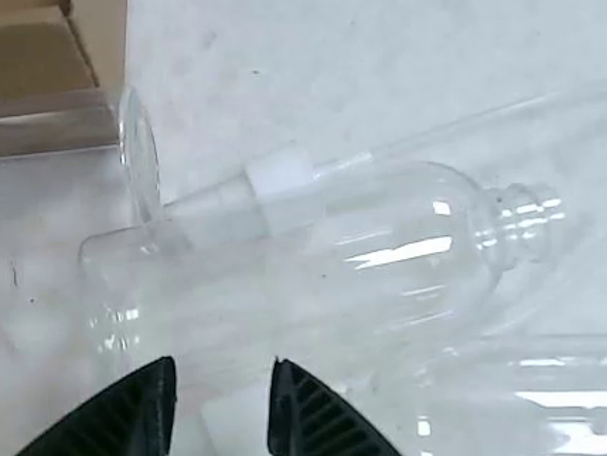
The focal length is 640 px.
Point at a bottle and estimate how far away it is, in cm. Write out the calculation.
Location: (324, 274)
Endpoints: (92, 329), (561, 229)
Apparent span = sqrt((561 - 92)^2 + (329 - 229)^2) = 480 px
Real span: about 15.0 cm
Distance = focal length * real span / apparent span = 640 * 15.0 / 480 = 20.0 cm
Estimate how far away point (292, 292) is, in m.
0.201
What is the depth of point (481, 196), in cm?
20.6
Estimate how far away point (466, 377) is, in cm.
18.3
